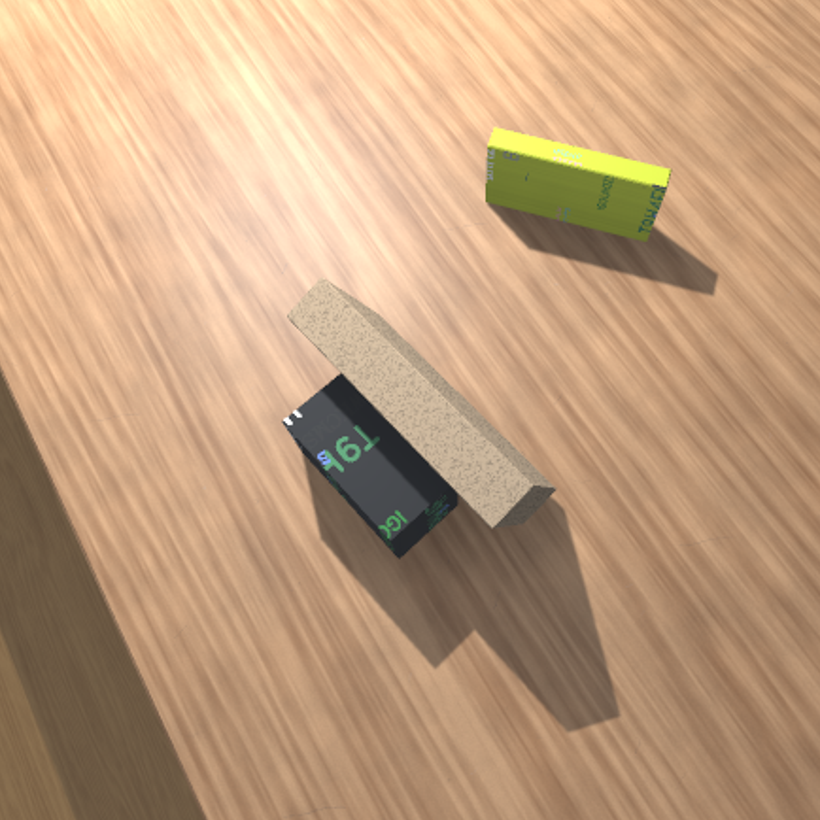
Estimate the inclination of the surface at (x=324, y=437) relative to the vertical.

Approx. 90 degrees

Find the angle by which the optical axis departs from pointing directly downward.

Approx. 21 degrees

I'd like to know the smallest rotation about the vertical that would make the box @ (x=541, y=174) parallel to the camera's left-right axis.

Approx. 18 degrees

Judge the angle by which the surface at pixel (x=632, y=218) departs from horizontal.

Approx. 90 degrees

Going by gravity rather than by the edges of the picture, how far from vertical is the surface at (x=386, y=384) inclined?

Approx. 70 degrees

